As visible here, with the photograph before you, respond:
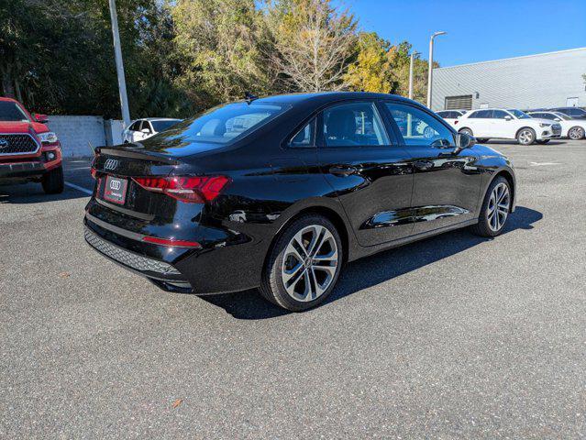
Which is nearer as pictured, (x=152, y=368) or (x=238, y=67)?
(x=152, y=368)

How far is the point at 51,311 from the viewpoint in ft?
10.9

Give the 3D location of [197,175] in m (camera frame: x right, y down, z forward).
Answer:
(-0.58, -0.27, 2.76)

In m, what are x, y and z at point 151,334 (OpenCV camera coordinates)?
(-0.94, 0.76, 2.99)

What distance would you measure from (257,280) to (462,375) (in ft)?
4.53

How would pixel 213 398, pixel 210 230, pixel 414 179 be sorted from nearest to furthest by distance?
1. pixel 213 398
2. pixel 210 230
3. pixel 414 179

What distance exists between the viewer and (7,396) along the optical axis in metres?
2.35

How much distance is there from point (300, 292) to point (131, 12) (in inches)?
1070

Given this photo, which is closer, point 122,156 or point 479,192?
point 122,156

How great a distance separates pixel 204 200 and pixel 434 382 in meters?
1.69

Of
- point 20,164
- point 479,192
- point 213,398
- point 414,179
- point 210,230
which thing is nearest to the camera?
point 213,398

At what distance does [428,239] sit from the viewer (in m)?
5.14

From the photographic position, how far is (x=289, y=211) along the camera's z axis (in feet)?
10.00

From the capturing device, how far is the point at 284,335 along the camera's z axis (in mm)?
2975

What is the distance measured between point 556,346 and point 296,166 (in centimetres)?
204

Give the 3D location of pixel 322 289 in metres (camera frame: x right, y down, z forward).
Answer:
(0.22, 0.53, 3.42)

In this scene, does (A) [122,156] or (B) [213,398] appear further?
(A) [122,156]

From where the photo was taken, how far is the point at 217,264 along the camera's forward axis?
9.28 feet

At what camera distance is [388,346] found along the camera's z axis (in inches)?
112

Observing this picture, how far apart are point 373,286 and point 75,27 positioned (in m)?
19.1

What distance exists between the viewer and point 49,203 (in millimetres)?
7480

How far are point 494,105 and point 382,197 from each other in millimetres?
41399

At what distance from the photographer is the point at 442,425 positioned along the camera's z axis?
2.14 m
